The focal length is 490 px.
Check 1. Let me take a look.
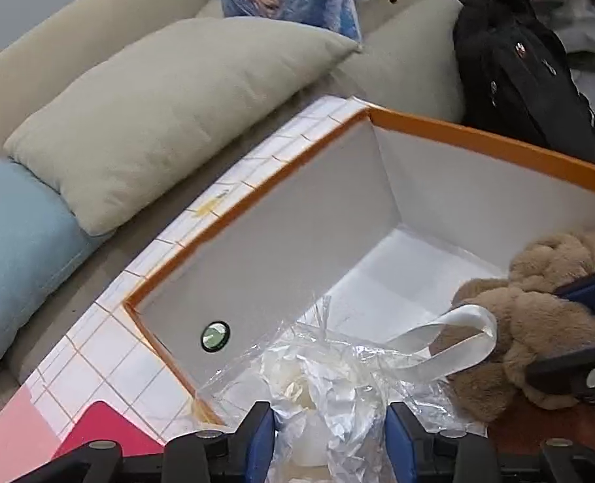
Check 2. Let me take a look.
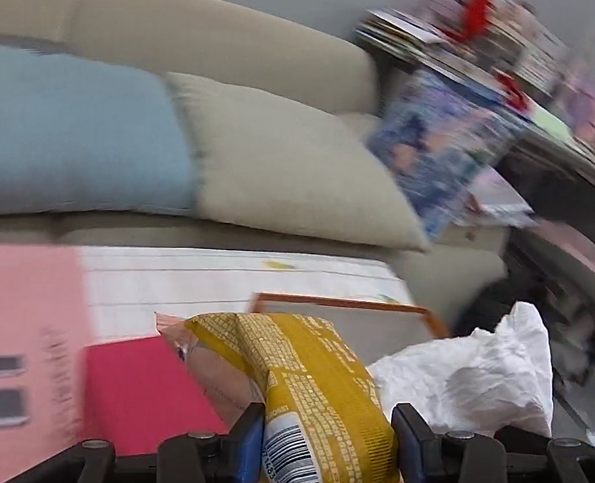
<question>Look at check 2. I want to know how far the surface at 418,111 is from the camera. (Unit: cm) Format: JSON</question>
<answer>{"result_cm": 104.7}</answer>
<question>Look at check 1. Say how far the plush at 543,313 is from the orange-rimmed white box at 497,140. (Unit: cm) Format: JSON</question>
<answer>{"result_cm": 13.6}</answer>
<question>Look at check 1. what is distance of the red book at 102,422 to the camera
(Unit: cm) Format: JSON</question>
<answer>{"result_cm": 20.8}</answer>
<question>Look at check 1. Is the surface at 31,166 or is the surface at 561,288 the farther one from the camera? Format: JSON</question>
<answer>{"result": "surface at 31,166"}</answer>
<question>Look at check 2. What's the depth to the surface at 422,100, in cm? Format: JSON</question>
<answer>{"result_cm": 105.7}</answer>
